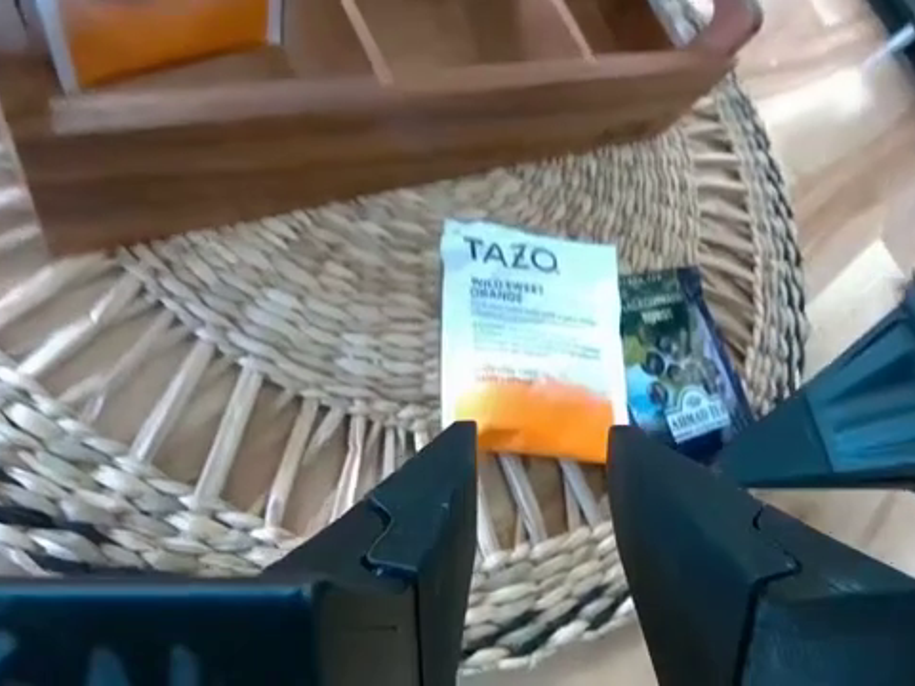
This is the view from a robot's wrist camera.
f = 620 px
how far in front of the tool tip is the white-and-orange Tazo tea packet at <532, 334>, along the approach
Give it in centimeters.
Approximately 9.7 centimeters.
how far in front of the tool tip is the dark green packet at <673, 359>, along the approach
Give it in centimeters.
Approximately 12.0 centimeters.
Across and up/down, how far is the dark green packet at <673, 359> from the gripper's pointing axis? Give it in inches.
Move 2.2 inches to the right and 1.1 inches down.
